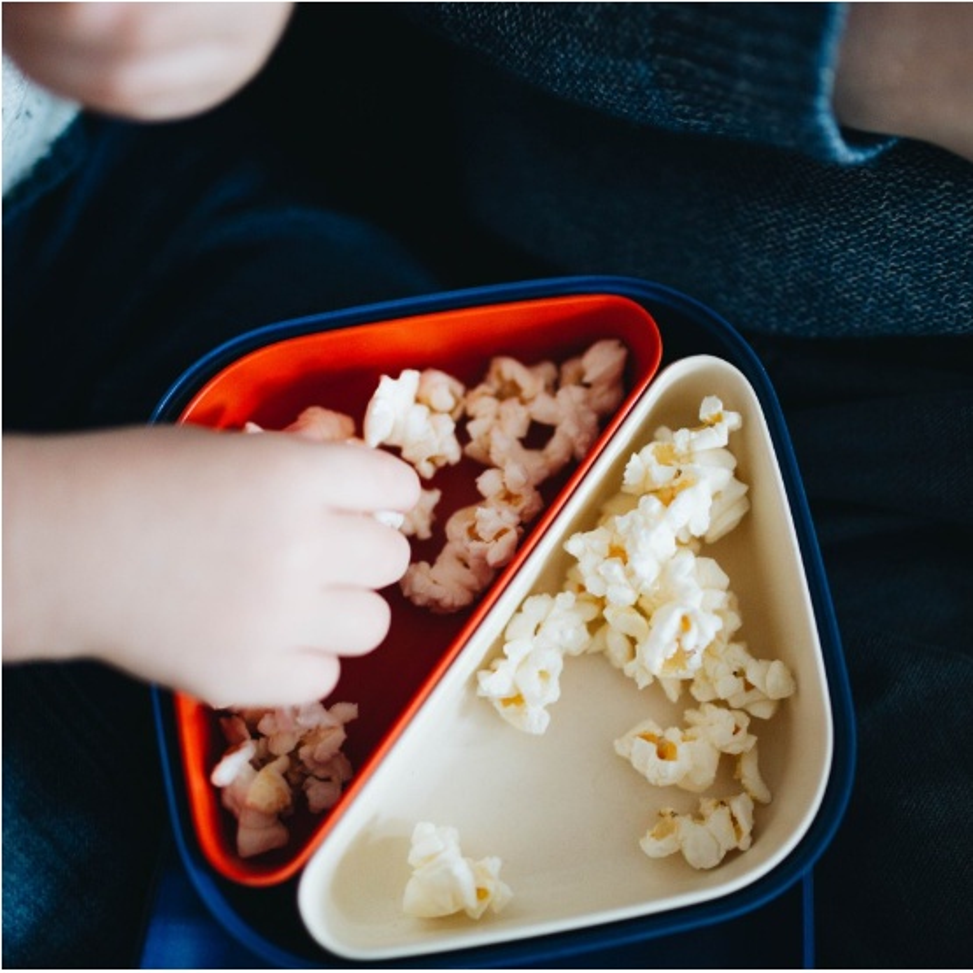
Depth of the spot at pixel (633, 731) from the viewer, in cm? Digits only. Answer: 33.9
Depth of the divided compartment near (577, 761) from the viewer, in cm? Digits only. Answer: 34.3
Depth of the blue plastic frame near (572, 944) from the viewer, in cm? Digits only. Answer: 31.9
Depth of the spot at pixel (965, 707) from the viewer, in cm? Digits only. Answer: 35.3
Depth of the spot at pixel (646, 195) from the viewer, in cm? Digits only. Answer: 38.6
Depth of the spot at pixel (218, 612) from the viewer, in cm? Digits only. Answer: 31.0
